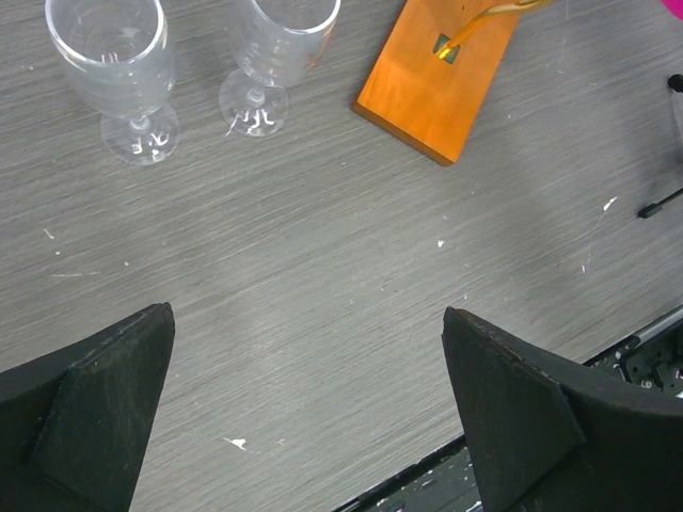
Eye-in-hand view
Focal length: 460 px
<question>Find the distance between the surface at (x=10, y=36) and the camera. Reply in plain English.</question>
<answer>Seen from the camera, the surface at (x=10, y=36) lies at a depth of 0.375m.</answer>
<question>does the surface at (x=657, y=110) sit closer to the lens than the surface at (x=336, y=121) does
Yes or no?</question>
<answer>No</answer>
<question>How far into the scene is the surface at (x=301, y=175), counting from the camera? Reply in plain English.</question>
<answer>Measured from the camera, the surface at (x=301, y=175) is 0.447m away.</answer>
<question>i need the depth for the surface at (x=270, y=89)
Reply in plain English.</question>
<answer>The picture puts the surface at (x=270, y=89) at a depth of 0.440m.</answer>
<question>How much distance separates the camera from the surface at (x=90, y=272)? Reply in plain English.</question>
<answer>Measured from the camera, the surface at (x=90, y=272) is 0.381m away.</answer>
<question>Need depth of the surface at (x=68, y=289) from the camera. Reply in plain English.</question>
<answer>The scene depth at the surface at (x=68, y=289) is 0.375m.</answer>
